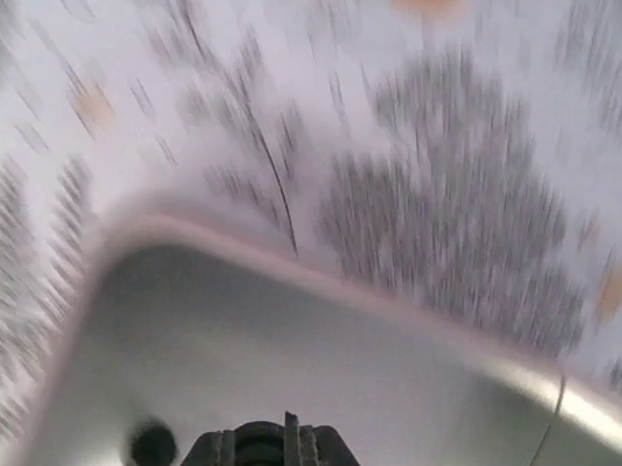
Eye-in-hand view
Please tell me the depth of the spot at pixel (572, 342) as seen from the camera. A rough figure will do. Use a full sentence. Judging by eye, the spot at pixel (572, 342) is 23 cm from the camera.
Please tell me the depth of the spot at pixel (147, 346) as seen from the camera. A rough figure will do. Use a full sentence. Judging by eye, the spot at pixel (147, 346) is 19 cm from the camera.
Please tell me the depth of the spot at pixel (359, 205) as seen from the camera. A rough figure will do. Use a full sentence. Judging by eye, the spot at pixel (359, 205) is 20 cm from the camera.
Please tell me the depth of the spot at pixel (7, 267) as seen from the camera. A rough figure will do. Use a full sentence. Judging by eye, the spot at pixel (7, 267) is 17 cm from the camera.
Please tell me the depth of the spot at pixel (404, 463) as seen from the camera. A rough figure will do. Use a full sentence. Judging by eye, the spot at pixel (404, 463) is 22 cm from the camera.
